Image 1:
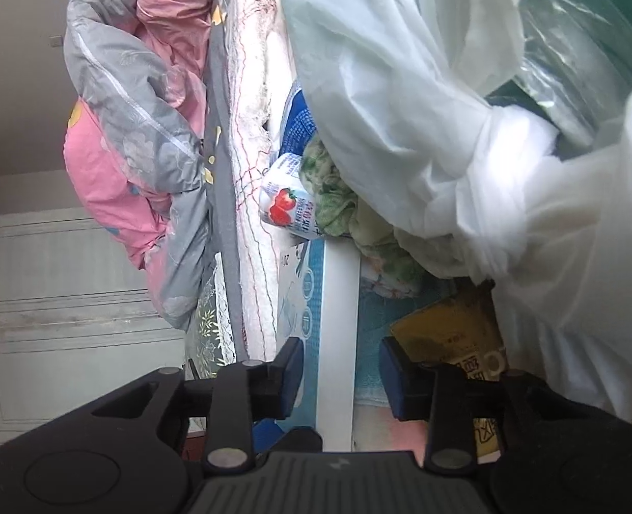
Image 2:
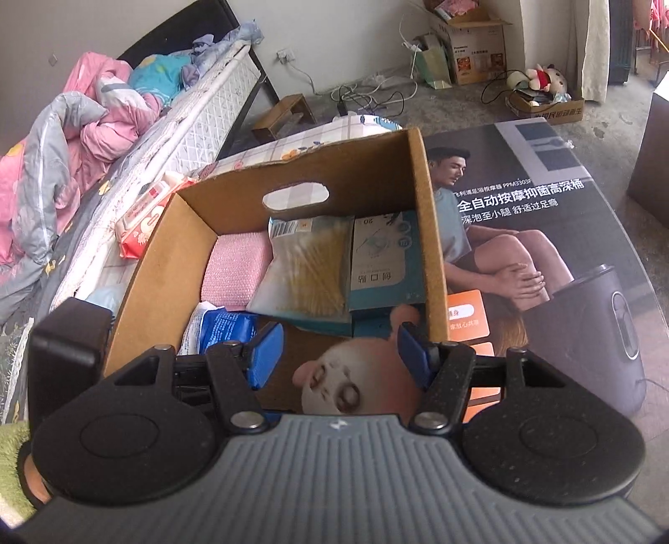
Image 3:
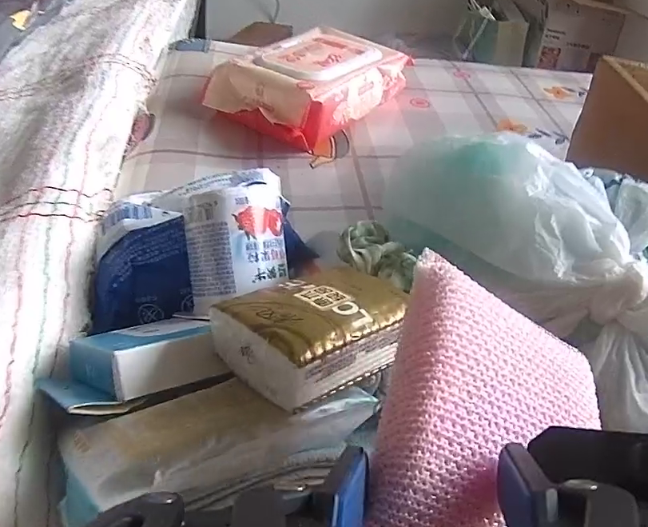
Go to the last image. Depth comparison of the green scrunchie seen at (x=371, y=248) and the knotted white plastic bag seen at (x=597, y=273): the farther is the green scrunchie.
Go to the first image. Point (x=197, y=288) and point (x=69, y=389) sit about two hundred ten centimetres from each other.
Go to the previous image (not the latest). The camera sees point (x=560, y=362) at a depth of twenty-four centimetres.
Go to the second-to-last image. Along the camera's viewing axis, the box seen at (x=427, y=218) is nineteen centimetres out.
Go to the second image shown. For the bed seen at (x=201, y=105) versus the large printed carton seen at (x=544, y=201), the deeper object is the bed.
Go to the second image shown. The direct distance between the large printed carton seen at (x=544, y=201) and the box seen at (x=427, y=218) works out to twenty-eight centimetres.
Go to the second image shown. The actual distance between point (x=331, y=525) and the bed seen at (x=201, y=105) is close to one hundred twenty-three centimetres.
